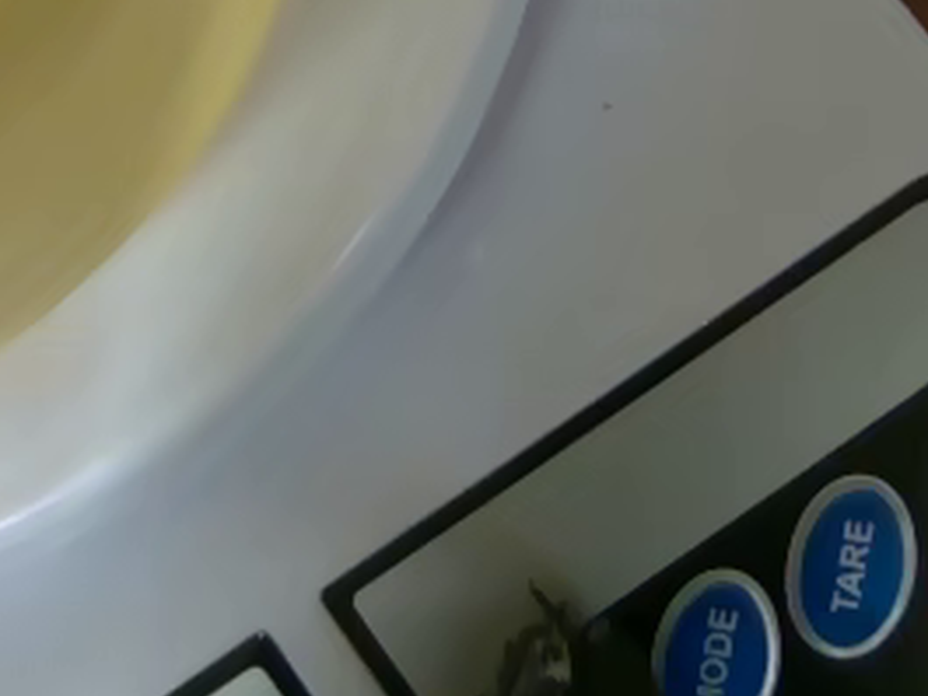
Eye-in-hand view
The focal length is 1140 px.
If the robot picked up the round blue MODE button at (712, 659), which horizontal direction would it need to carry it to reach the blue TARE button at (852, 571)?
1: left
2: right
2
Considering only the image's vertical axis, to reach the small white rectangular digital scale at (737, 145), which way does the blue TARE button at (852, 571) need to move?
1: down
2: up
2
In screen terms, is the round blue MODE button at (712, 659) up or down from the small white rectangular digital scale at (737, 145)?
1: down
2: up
1
